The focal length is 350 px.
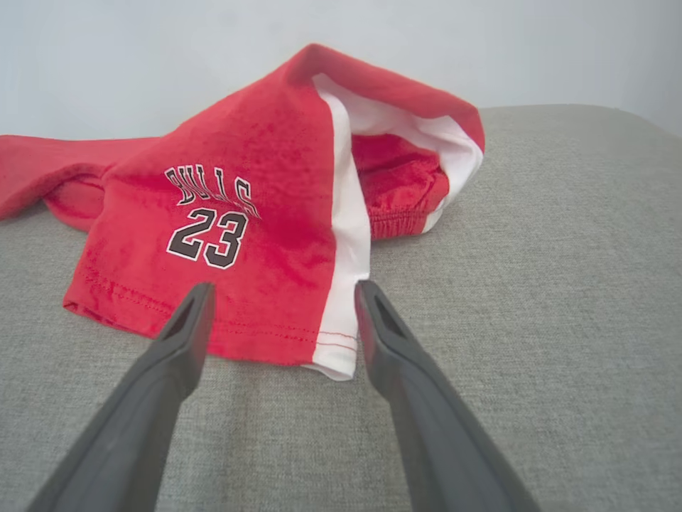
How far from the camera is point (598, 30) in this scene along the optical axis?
19.49 inches

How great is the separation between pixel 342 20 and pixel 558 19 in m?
0.276

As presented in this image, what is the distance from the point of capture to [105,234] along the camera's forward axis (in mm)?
179

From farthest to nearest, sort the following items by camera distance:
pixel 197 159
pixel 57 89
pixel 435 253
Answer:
pixel 57 89, pixel 435 253, pixel 197 159

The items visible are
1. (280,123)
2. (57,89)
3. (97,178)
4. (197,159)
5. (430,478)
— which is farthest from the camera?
(57,89)

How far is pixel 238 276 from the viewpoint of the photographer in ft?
0.555

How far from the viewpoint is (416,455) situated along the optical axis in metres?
0.066

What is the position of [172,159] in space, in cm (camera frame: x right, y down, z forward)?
(-8.8, -5.1, 17.6)

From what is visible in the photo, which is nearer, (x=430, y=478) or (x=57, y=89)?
(x=430, y=478)

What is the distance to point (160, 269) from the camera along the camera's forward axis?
168mm

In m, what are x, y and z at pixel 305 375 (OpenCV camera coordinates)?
(-0.015, 0.051, 0.144)

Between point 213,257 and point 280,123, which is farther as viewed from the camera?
point 213,257

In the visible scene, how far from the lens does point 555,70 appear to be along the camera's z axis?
0.522 metres

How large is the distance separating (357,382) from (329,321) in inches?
1.13

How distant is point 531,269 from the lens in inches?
7.48

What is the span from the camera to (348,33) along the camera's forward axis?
48.1 cm

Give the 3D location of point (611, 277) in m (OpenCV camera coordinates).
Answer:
(0.135, 0.011, 0.186)

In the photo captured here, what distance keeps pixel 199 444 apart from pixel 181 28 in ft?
1.748

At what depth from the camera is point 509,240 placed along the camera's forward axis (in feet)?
0.680

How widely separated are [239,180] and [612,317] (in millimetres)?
183

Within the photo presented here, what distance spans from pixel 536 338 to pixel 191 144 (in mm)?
184

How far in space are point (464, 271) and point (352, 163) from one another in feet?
0.268

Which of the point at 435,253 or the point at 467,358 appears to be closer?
the point at 467,358
